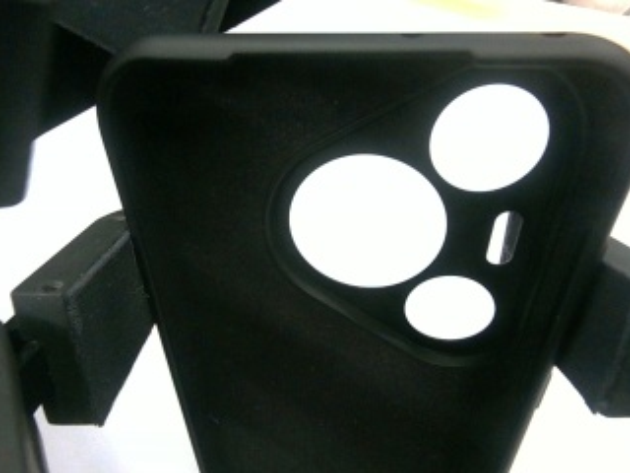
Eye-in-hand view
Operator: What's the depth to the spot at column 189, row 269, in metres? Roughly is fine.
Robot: 0.07 metres, roughly.
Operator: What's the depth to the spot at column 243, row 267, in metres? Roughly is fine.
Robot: 0.07 metres, roughly.
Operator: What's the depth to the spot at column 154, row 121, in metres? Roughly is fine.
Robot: 0.06 metres, roughly.
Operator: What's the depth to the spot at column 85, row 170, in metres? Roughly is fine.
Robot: 0.35 metres, roughly.
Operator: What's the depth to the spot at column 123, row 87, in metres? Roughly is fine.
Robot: 0.06 metres, roughly.
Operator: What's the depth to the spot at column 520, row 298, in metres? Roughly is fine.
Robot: 0.08 metres, roughly.
